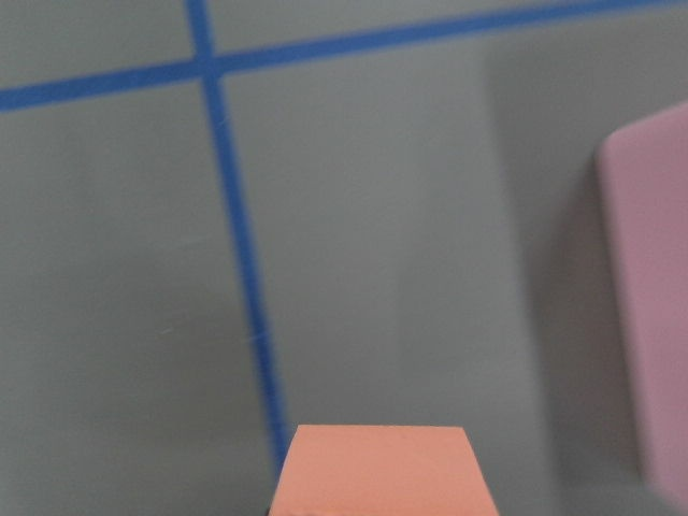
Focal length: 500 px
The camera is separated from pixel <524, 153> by 259 mm.
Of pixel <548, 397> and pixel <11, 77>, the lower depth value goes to pixel <11, 77>.
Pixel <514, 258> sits 261 mm from the camera.
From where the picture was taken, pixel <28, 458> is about 231 mm away.
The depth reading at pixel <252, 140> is 238 mm.
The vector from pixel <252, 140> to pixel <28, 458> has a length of 182 mm.
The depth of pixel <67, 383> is 232 mm.
